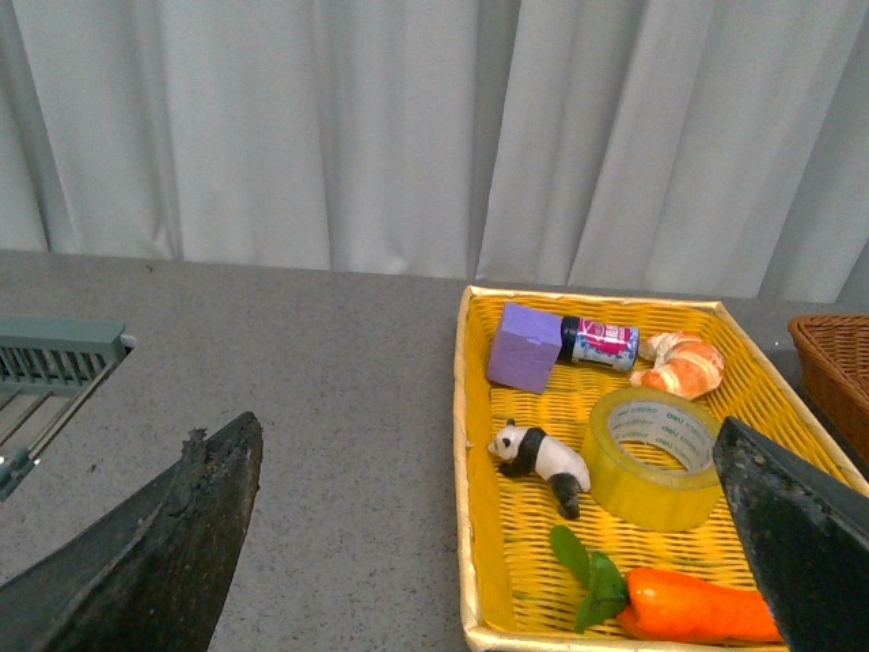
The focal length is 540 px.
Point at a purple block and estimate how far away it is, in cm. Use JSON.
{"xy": [526, 345], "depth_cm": 50.9}
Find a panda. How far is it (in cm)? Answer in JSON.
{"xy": [526, 448], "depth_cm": 42.5}
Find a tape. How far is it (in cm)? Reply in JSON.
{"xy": [659, 499], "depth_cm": 39.4}
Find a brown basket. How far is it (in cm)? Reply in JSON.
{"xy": [831, 342], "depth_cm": 58.4}
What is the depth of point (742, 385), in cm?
51.5
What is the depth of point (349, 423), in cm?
50.1
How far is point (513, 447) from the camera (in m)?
0.43
